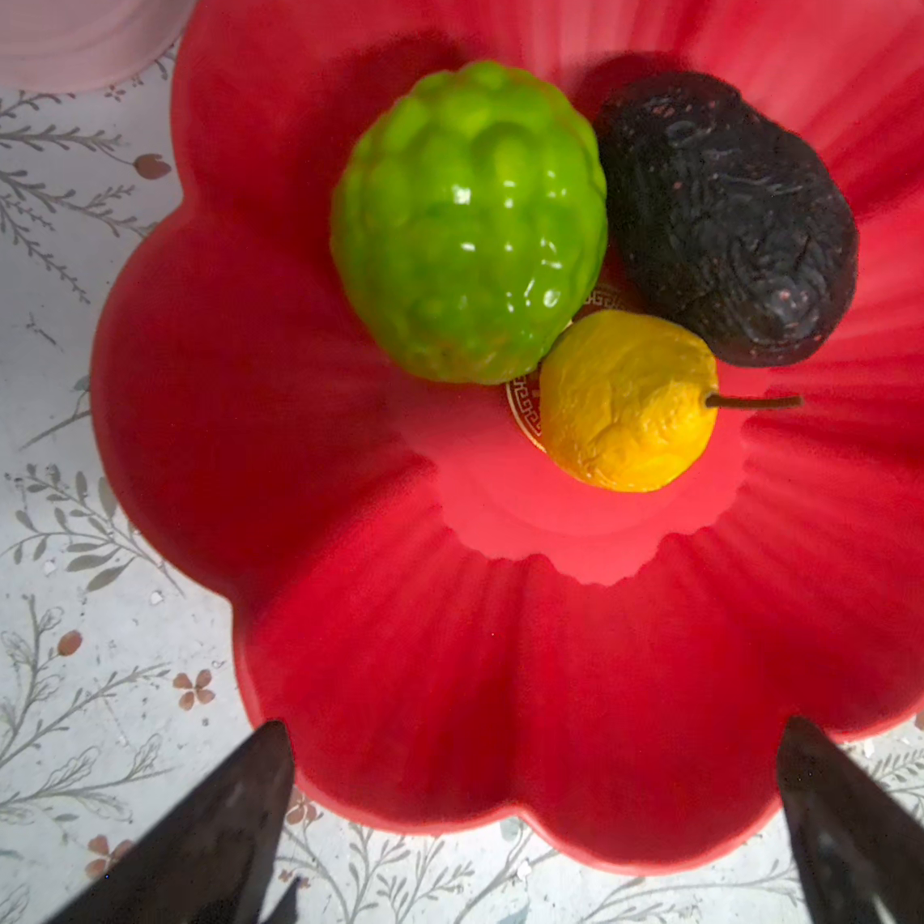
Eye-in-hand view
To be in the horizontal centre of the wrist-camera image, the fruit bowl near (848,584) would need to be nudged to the left.
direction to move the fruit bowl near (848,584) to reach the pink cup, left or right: left
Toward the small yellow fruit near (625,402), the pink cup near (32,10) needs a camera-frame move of 5.9 inches right, 3.6 inches down and 0.1 inches forward.
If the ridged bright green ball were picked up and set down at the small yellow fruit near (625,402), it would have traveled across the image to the right.
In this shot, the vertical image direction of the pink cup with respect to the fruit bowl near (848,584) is up.
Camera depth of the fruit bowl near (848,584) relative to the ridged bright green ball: farther.
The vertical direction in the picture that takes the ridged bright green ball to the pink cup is up.
